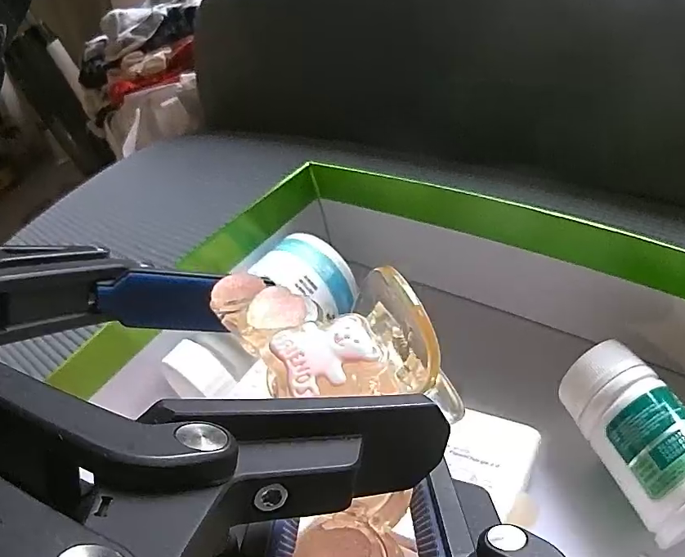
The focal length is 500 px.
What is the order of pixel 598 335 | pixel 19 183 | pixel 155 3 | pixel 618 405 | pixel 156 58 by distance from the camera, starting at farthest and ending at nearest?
pixel 19 183 → pixel 155 3 → pixel 156 58 → pixel 598 335 → pixel 618 405

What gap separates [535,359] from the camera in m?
0.225

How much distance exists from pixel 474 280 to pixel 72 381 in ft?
0.651

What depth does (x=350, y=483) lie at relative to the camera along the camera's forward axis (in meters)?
0.069

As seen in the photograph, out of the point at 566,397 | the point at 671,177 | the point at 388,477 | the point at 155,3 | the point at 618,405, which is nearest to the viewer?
the point at 388,477

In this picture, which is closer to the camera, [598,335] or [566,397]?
[566,397]

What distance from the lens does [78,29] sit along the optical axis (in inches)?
52.15

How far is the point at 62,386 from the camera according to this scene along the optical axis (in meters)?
0.188

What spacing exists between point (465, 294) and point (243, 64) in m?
0.438

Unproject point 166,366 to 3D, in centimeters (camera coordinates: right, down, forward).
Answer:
(-7.8, 3.8, 21.2)

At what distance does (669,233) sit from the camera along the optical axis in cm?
29.1

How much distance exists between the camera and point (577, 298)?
215 mm

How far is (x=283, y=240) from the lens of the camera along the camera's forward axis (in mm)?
277

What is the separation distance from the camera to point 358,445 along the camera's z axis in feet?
0.245

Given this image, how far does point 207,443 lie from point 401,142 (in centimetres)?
44.2

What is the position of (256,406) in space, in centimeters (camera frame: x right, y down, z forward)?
(-1.3, 1.9, 7.1)

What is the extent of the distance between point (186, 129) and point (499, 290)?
53.8 centimetres

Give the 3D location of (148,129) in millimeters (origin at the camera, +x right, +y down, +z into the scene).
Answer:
(-269, -209, 645)

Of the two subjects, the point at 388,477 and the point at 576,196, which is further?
the point at 576,196

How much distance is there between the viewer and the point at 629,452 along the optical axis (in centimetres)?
14.7

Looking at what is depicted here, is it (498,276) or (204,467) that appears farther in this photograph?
(498,276)

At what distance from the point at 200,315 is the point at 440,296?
6.11 inches

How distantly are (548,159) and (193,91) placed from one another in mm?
491
